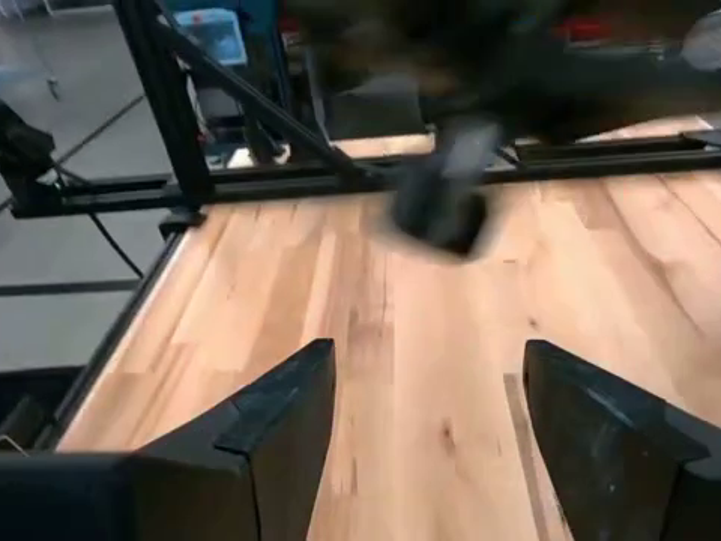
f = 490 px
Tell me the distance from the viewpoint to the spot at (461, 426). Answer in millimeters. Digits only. 366
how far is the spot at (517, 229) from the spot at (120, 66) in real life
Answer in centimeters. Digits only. 505.5
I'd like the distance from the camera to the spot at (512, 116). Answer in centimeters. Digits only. 16.0
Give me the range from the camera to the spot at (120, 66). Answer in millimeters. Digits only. 4605
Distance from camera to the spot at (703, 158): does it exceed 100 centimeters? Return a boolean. False
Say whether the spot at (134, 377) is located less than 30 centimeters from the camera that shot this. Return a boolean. False
